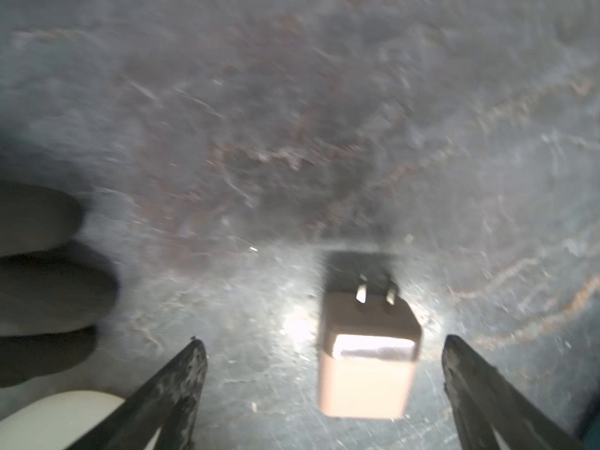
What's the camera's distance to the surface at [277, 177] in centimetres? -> Its depth is about 10.9 cm.
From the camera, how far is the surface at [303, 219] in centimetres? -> About 11.3 cm from the camera.
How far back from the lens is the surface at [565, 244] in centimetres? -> It's roughly 11.1 cm from the lens.
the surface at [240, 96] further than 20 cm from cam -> Nope
